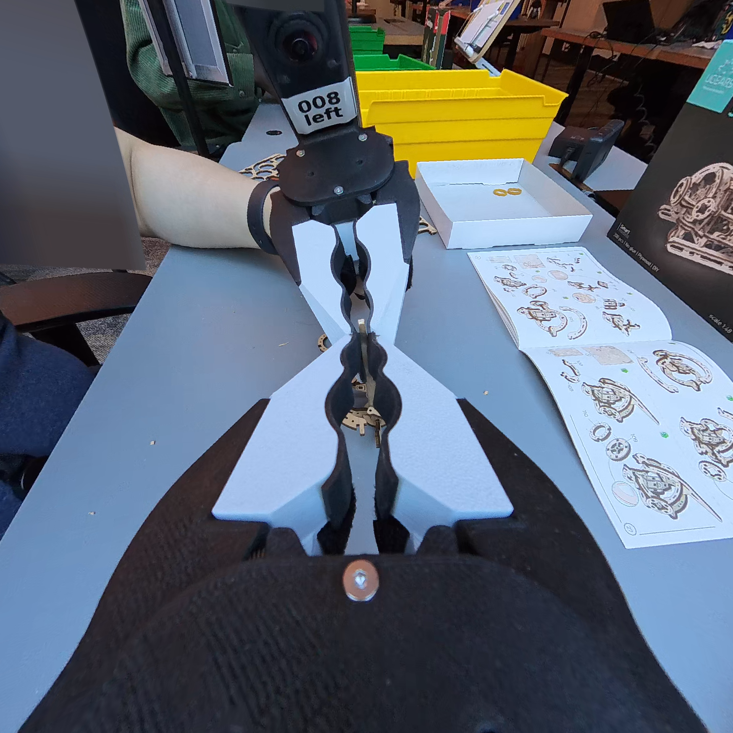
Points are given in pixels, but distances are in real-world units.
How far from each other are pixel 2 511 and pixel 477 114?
25.30 inches

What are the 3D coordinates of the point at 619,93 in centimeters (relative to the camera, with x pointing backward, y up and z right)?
(-202.5, 179.6, 166.6)

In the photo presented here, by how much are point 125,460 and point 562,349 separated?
33.9 centimetres

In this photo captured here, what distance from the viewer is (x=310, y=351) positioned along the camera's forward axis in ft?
0.869

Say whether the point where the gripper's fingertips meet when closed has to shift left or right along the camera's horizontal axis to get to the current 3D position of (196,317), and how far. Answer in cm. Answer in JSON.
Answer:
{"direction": "left", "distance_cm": 15.9}

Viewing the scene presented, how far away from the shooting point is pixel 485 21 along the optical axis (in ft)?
2.786

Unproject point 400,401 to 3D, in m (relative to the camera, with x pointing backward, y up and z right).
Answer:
(-0.094, -0.011, 0.010)

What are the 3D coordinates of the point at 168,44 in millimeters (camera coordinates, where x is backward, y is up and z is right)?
(-556, 583, -359)

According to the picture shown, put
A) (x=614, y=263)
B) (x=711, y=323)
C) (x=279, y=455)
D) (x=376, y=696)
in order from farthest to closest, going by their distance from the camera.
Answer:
(x=614, y=263), (x=711, y=323), (x=279, y=455), (x=376, y=696)

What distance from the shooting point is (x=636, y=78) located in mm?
1671

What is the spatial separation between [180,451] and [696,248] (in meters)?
0.477

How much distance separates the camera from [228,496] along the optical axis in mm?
67

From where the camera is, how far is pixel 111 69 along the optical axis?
2.936 ft

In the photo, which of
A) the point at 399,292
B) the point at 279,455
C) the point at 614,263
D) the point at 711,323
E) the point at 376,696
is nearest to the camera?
the point at 376,696

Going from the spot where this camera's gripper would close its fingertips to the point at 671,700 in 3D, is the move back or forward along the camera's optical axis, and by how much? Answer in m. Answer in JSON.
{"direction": "back", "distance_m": 0.112}

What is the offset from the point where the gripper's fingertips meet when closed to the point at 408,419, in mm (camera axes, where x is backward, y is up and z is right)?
(65, -28, 14)

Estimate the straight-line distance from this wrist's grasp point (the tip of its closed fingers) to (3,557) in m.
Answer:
0.230

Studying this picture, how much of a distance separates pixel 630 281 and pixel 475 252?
0.535 ft

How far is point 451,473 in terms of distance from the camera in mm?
72

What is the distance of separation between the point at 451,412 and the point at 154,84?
1050mm

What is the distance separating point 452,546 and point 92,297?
1.812ft

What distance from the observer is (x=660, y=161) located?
31.3 centimetres

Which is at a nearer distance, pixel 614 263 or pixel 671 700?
pixel 671 700

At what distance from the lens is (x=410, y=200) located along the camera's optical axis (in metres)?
0.178

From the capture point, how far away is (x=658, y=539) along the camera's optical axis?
17.6 centimetres

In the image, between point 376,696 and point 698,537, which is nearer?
point 376,696

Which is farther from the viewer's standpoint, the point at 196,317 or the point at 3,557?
the point at 196,317
